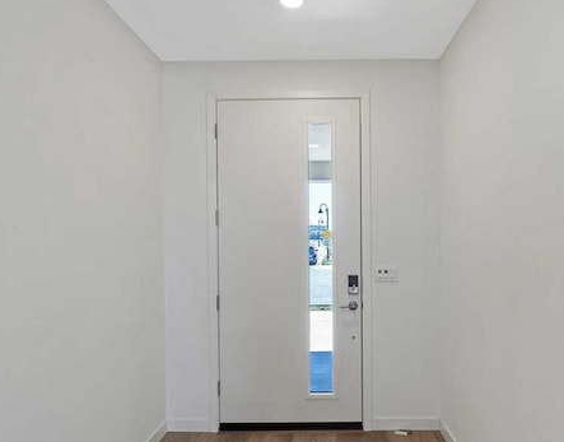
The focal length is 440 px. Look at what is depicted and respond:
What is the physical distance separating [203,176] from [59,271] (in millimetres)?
1334

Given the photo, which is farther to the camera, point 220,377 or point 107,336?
point 220,377

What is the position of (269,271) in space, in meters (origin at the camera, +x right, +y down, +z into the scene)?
(-0.08, 0.36, 3.09)

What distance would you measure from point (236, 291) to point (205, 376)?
2.04 feet

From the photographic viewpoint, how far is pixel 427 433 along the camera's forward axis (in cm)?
287

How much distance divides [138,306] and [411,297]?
69.7 inches

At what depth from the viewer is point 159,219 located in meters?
3.11

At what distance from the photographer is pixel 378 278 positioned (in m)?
2.99

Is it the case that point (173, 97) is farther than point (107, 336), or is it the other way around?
point (173, 97)

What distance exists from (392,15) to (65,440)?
262cm

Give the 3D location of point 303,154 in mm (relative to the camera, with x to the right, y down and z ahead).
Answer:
(158, -455, 3079)

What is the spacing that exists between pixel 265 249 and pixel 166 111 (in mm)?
1164

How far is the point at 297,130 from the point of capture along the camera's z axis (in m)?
3.09

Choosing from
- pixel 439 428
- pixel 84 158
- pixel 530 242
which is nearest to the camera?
pixel 530 242

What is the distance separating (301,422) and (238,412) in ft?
1.44

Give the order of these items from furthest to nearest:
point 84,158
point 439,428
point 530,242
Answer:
point 439,428 → point 84,158 → point 530,242

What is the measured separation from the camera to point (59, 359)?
76.7 inches

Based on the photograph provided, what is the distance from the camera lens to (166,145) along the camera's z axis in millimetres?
3171

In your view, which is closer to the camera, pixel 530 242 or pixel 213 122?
pixel 530 242

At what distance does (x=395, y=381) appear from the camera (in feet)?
9.70

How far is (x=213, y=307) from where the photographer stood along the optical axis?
10.2ft

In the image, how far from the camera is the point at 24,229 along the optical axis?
1.77 m

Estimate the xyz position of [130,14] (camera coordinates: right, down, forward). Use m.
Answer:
(-0.81, -1.12, 2.55)
